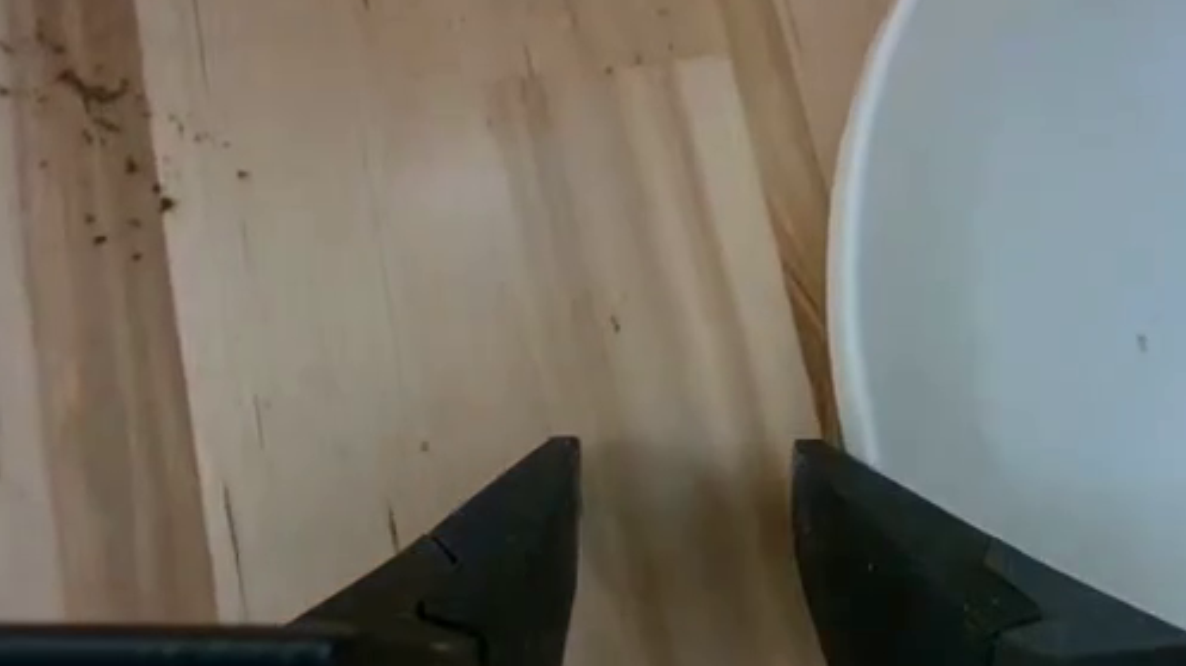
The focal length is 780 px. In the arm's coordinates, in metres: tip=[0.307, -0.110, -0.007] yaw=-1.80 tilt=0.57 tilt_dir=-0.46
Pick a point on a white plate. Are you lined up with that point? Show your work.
White plate: pixel (1110, 201)
Spot straight below the gripper: (686, 476)
Gap right in the picture ~ 0.067 m
Gap up in the picture ~ 0.043 m
Picture right, in the arm's axes = (cos(yaw), sin(yaw)) = (cos(-1.80), sin(-1.80)) = (-0.227, -0.974)
Picture up, in the arm's axes = (-sin(yaw), cos(yaw)) = (0.974, -0.227)
Move = gap right * picture right + gap up * picture up = 0.067 * (-0.227, -0.974) + 0.043 * (0.974, -0.227) = (0.027, -0.075) m
Goal = tip + move = (0.307, -0.110) + (0.027, -0.075) = (0.334, -0.185) m
Distance to move = sqrt(0.027**2 + (-0.075)**2) = 0.080 m
Lined up (within 0.02 m)? 0.080 >= 0.02, so no
